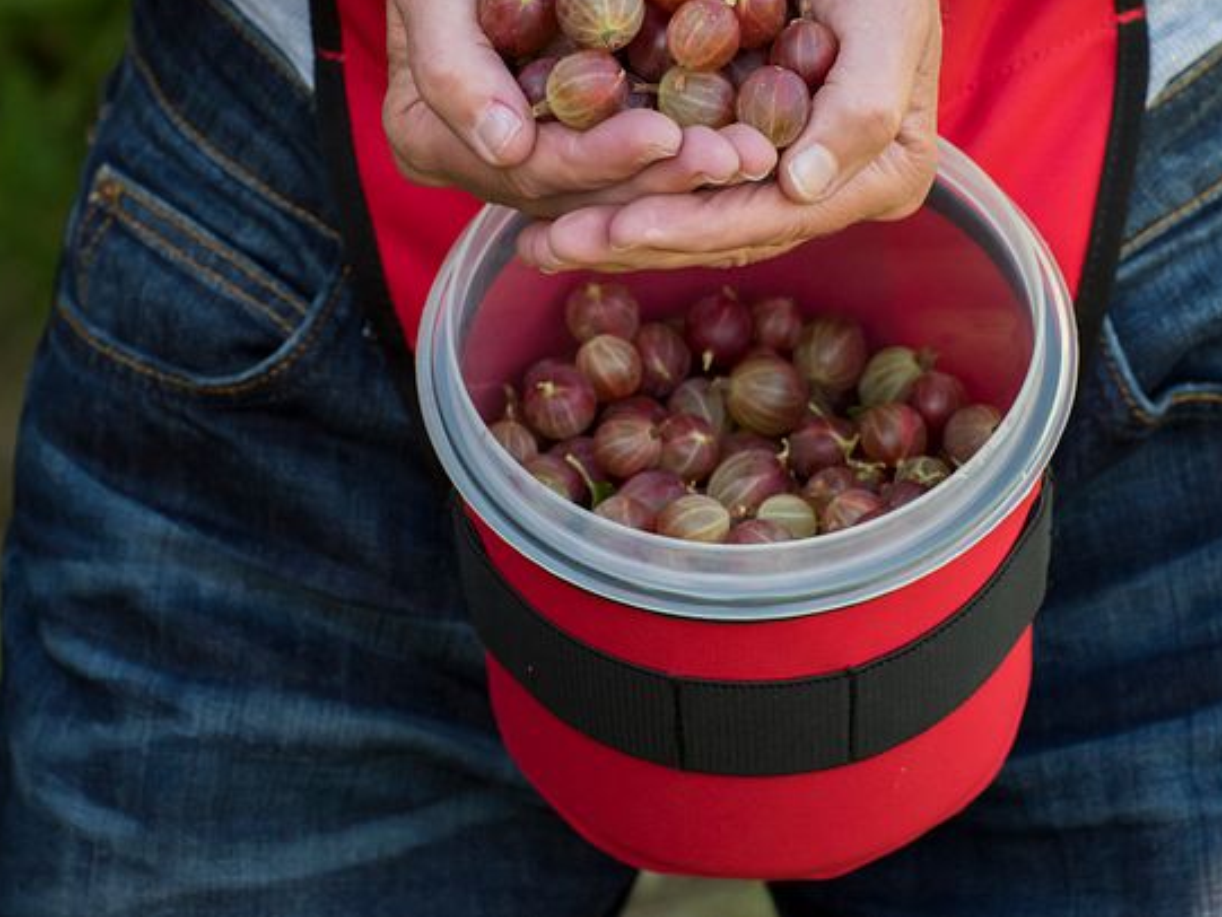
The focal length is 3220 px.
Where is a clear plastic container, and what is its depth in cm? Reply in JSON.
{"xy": [850, 274], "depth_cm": 84.7}
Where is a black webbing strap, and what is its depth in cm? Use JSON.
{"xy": [760, 705], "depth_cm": 76.6}
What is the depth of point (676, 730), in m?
0.770
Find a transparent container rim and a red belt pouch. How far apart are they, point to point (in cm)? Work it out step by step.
Transparent container rim: at (760, 563), depth ≈ 74.5 cm
Red belt pouch: at (818, 669), depth ≈ 76.5 cm
Difference across the image ≈ 3.1 cm
Depth difference = 76.5 - 74.5 = 2.0 cm
Distance = √(difference across the image² + depth difference²) = √(3.1² + 2.0²) = 3.7 cm
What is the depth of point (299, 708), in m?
0.879
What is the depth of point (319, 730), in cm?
87.9
